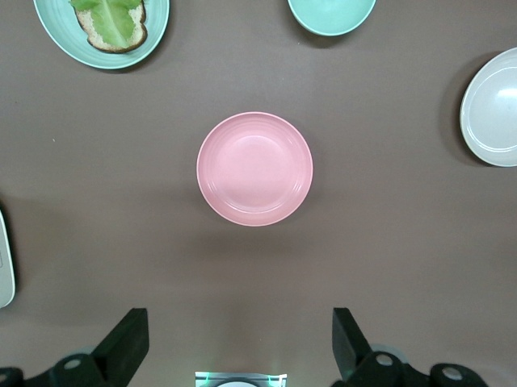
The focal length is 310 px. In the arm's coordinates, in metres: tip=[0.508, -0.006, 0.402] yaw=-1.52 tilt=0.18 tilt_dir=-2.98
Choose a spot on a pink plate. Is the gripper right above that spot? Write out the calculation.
Pink plate: pixel (254, 159)
Going straight down, the gripper lands at: (250, 170)
Error right in the image ~ 0.006 m
Error up in the image ~ 0.021 m
Image right, in the arm's axes = (cos(yaw), sin(yaw)) = (cos(-1.52), sin(-1.52)) = (0.051, -0.999)
Image up, in the arm's axes = (-sin(yaw), cos(yaw)) = (0.999, 0.051)
Move = error right * image right + error up * image up = 0.006 * (0.051, -0.999) + 0.021 * (0.999, 0.051) = (0.021, -0.005) m
New position = tip + move = (0.508, -0.006) + (0.021, -0.005) = (0.529, -0.011) m
Distance to move = sqrt(0.021**2 + (-0.005)**2) = 0.022 m
Lined up (within 0.02 m)? 0.022 >= 0.02, so no
